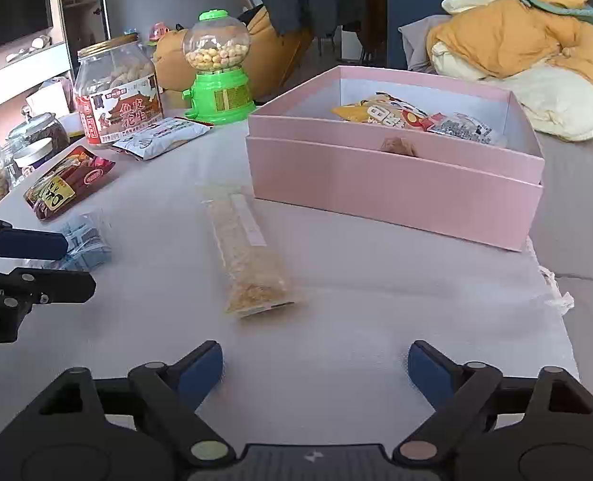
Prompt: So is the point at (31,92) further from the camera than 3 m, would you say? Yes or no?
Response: No

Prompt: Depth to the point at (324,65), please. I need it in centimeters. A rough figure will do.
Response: It's about 314 cm away.

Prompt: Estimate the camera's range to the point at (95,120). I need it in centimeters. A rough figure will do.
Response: It's about 38 cm away.

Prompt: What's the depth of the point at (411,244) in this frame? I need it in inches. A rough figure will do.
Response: The point at (411,244) sits about 8 in away.

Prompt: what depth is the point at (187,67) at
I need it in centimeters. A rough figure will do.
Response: About 144 cm from the camera.

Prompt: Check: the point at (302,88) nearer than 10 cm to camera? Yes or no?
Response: No

